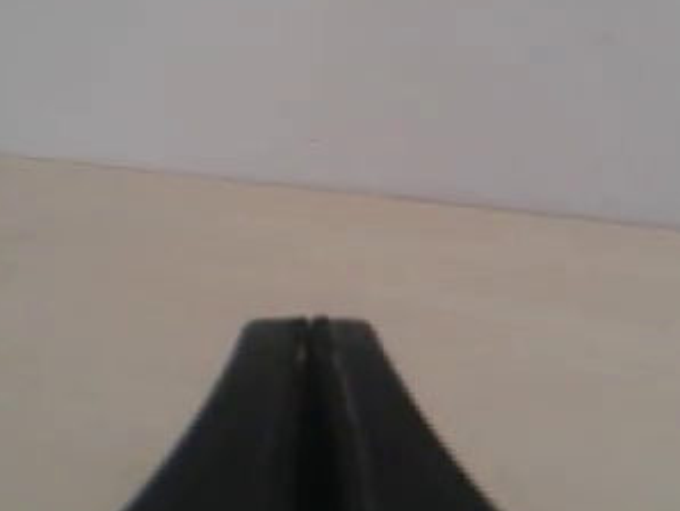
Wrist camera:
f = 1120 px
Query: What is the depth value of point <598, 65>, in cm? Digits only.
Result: 65.0
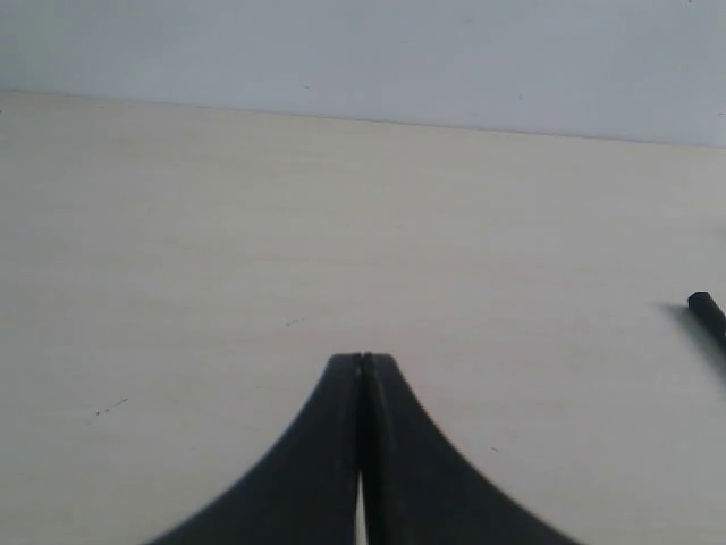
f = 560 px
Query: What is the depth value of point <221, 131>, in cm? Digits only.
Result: 60.6
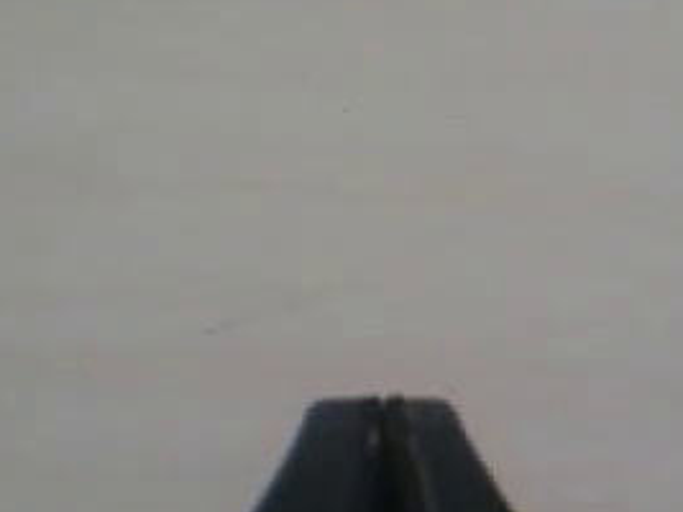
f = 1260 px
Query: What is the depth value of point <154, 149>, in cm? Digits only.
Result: 44.8
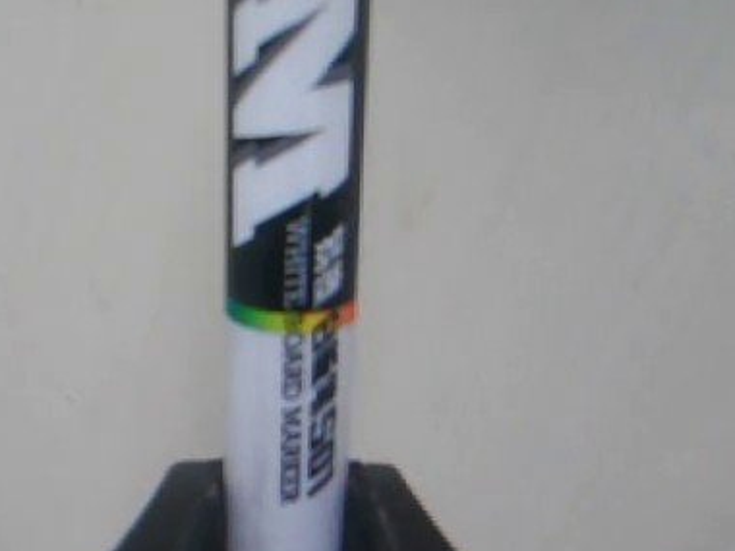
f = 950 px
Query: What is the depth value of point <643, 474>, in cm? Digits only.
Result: 15.1
